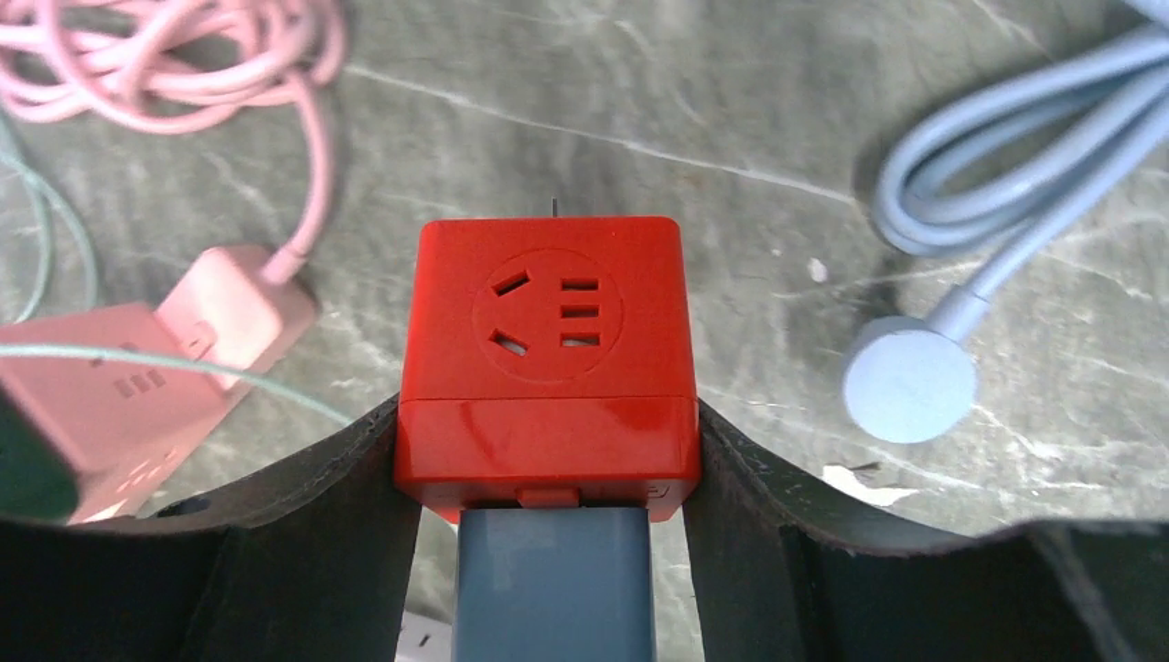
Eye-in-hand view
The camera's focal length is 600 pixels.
(1) What's the grasp width for the red plug at (x=549, y=406) in centimetres? Leave out the unit.
Solution: 5.7
(2) What depth would a depth sensor at the camera report for the red plug at (x=549, y=406) in centimetres? Leave out the unit.
Solution: 11.4
(3) How far away from the viewer does the white power strip at (x=415, y=635) sit in centimetres? Leave out the unit.
Solution: 27.0
